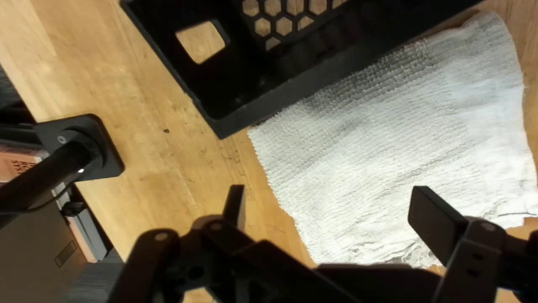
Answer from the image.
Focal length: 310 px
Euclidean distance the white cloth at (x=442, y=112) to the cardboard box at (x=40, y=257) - 107.5 cm
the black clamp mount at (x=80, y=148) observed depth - 34.0 cm
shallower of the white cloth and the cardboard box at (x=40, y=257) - The white cloth
